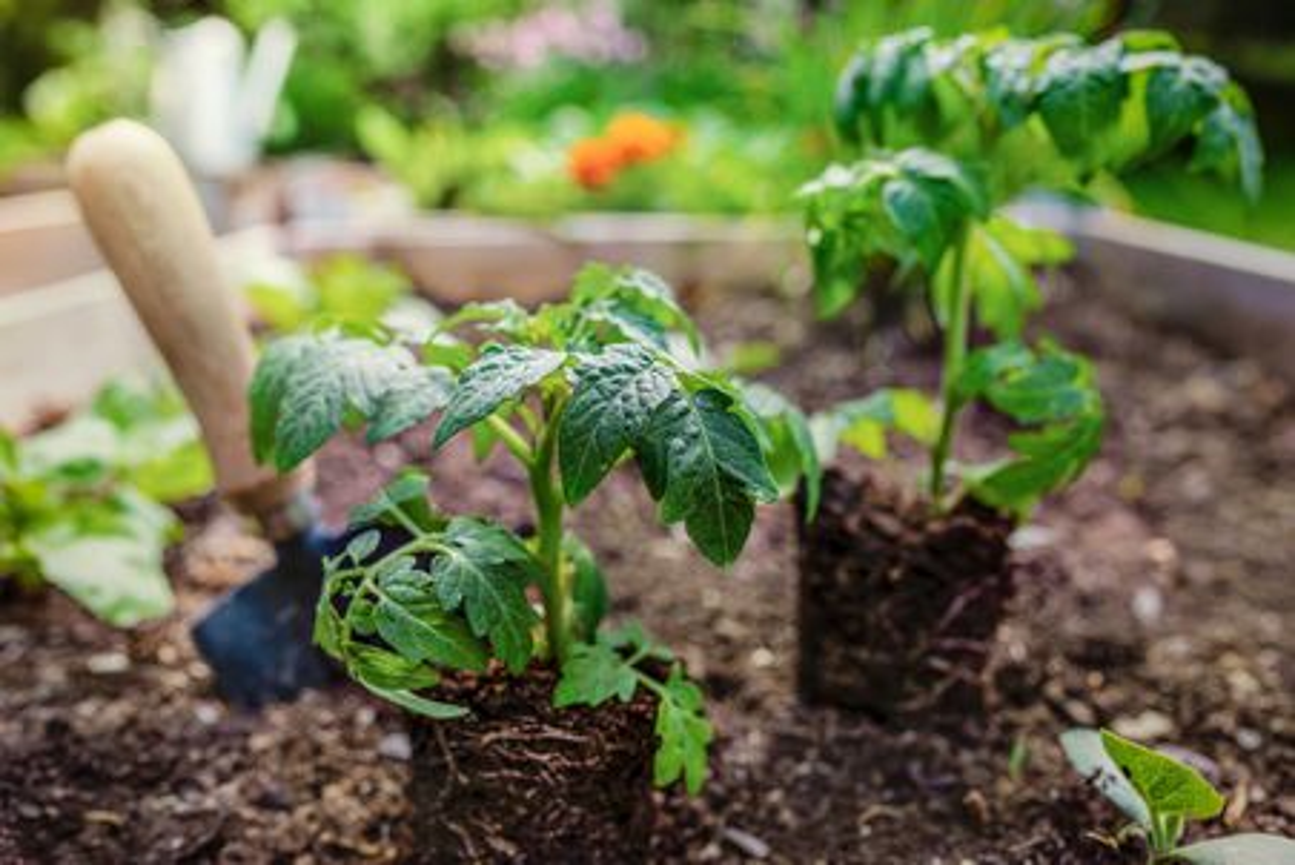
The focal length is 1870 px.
Estimate the distance between the camera and the plant stem at [952, 373]. [inches]
Answer: Roughly 28.5 in.
Please estimate how far the green leaf at [336, 390] lies from the young tomato plant at [562, 451]. [inches]
Answer: My estimate is 3.7 in.
What's the distance from my viewpoint to the point at [1035, 453] in inches?
Answer: It's 27.9 in away.
The garden trowel closer than the green leaf at [336, 390]?
Answer: no
